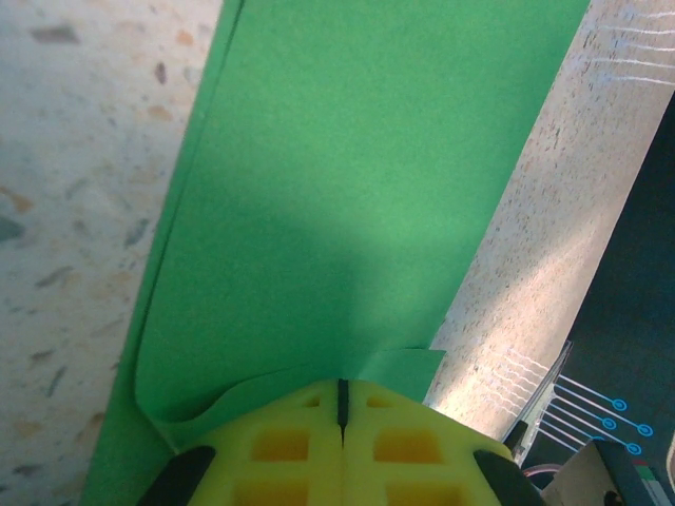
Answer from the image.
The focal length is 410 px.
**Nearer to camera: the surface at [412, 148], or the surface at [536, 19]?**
The surface at [412, 148].

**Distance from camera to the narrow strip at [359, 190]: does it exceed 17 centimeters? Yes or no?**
No.

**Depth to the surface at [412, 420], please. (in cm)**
7.1 centimeters.

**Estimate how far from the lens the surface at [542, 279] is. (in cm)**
24.8 centimeters.

